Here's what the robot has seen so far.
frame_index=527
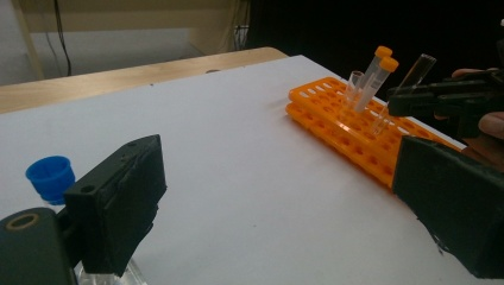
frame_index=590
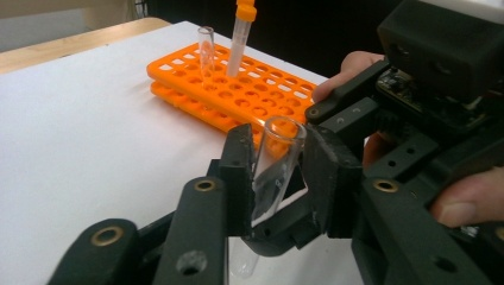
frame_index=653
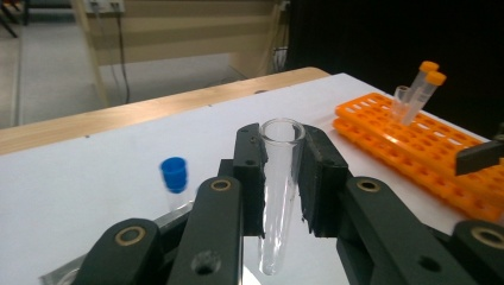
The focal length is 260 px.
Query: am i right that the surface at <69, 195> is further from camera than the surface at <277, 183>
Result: yep
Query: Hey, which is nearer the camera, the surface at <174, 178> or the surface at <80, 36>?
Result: the surface at <174, 178>
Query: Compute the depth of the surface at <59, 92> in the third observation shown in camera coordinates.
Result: 1756 mm
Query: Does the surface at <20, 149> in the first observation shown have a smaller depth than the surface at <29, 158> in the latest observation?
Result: yep
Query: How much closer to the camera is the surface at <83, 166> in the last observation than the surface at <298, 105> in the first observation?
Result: 64 mm
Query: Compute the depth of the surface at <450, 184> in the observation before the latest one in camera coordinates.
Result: 102 mm
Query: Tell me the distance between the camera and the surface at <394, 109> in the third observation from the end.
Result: 276 mm
